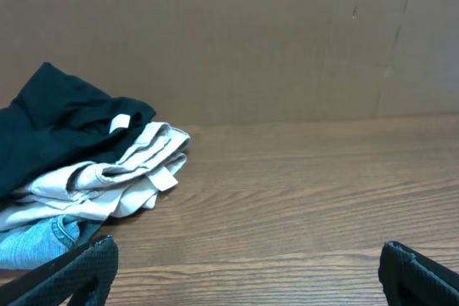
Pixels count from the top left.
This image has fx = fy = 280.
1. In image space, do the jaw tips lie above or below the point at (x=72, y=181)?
The jaw tips appear below the point at (x=72, y=181) in the image.
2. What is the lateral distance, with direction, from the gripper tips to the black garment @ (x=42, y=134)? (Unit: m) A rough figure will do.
0.25 m left to line up with the black garment @ (x=42, y=134).
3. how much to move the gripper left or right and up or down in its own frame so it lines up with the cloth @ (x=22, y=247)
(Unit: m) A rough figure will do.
In the gripper frame, pointing the fingers straight at the cloth @ (x=22, y=247) calls for a shift of 0.23 m left and 0.13 m down.
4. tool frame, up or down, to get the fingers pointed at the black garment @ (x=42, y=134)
In the tool frame, pointing straight at the black garment @ (x=42, y=134) requires the gripper to move down.
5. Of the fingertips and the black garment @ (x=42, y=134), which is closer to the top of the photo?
The black garment @ (x=42, y=134) is closer to the top edge than the fingertips.
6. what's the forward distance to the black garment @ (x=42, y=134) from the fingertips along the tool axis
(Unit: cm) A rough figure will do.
Roughly 24 cm.
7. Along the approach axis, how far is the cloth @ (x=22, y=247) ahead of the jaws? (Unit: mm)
Roughly 131 mm.
